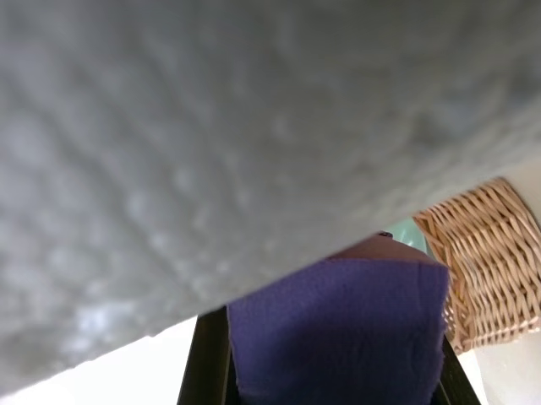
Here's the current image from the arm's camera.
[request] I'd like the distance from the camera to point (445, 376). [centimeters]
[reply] 6.4 cm
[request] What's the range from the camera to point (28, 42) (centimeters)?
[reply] 3.3 cm
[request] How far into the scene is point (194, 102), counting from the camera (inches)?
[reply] 1.5 in
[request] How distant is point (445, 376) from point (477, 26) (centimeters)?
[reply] 6.2 cm
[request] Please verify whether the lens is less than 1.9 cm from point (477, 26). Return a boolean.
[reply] false
